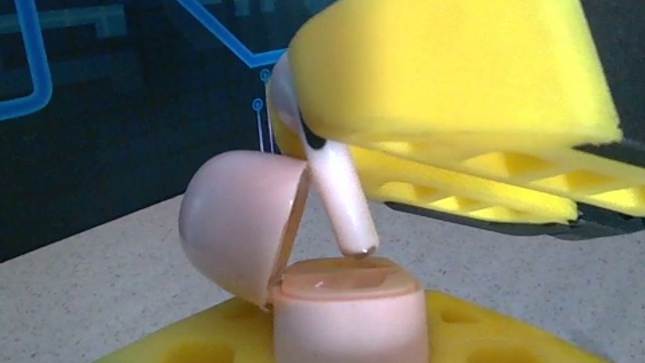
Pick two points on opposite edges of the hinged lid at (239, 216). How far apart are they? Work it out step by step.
Real size ≈ 1.8 cm
Endpoints: (217, 284), (261, 152)
Size in pixels = √((261 - 217)² + (284 - 152)²) = 139 px
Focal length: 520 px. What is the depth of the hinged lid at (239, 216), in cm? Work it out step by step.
Distance from the camera = focal length × real size / size in pixels = 520 × 1.8 / 139 = 6.7 cm
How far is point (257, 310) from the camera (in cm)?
7.6
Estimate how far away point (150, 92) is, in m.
0.61
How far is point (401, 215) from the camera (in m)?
0.58
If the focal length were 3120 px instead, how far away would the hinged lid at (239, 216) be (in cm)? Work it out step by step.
Distance from the camera = focal length × real size / size in pixels = 3120 × 1.8 / 139 = 40.4 cm
